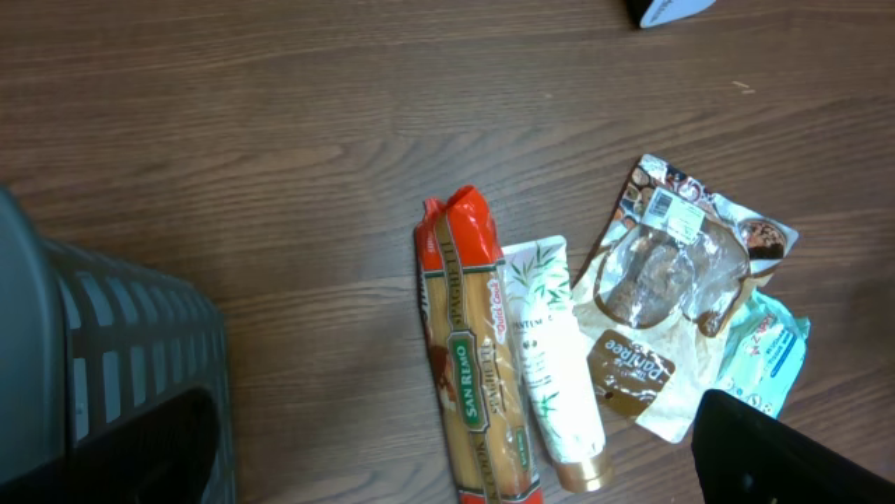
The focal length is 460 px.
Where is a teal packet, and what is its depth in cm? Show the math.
Position in the image: (765, 349)
Edges: (728, 335), (798, 370)
Size in the image = √((798 - 728)² + (370 - 335)²) = 78 px
Physical size ≈ 7.2 cm
Depth = focal length · physical size / size in the image = 460 · 7.2 / 78 = 42.5 cm
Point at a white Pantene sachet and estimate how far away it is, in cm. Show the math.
Position in the image: (554, 342)
Edges: (524, 374), (584, 360)
Size in the image = √((584 - 524)² + (374 - 360)²) = 62 px
Physical size ≈ 5.0 cm
Depth = focal length · physical size / size in the image = 460 · 5.0 / 62 = 37.1 cm
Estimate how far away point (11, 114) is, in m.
0.36
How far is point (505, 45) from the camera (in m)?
0.43
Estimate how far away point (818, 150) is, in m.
0.48
